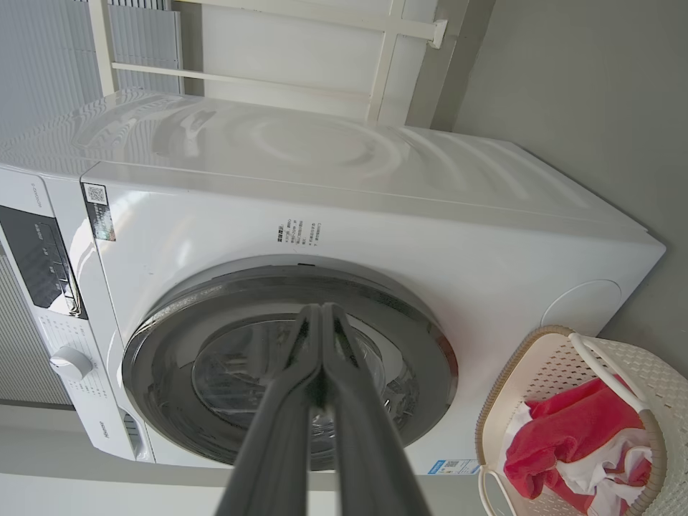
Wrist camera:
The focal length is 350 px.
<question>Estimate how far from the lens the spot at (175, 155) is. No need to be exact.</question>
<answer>0.44 m</answer>
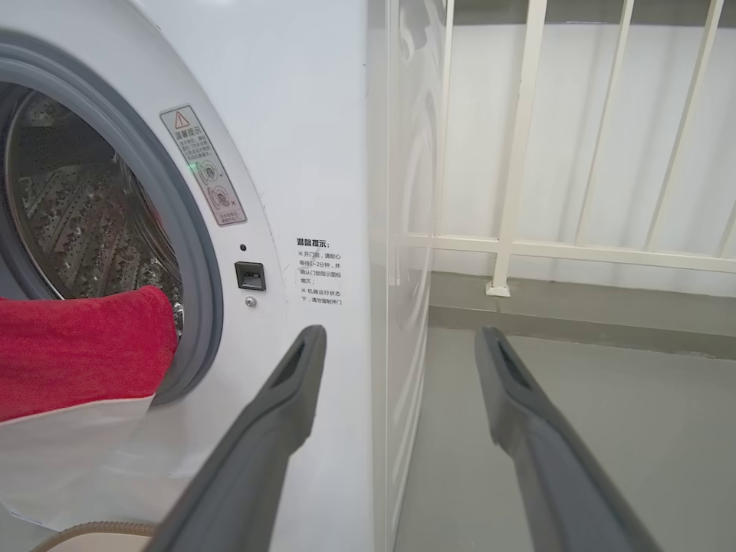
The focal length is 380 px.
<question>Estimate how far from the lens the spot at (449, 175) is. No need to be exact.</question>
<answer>1.23 m</answer>
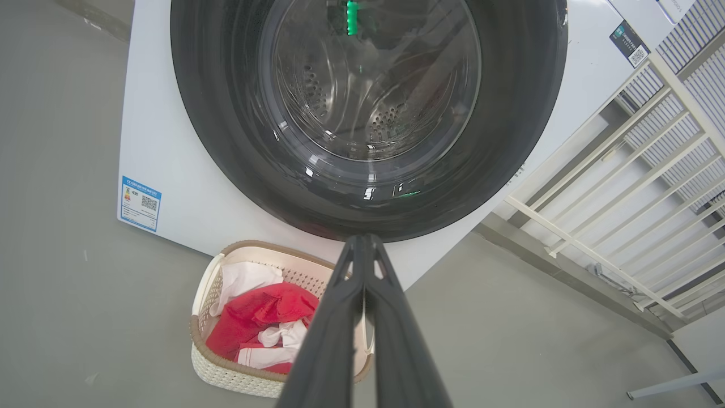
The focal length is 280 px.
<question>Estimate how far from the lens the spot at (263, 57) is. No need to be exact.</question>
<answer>0.39 m</answer>
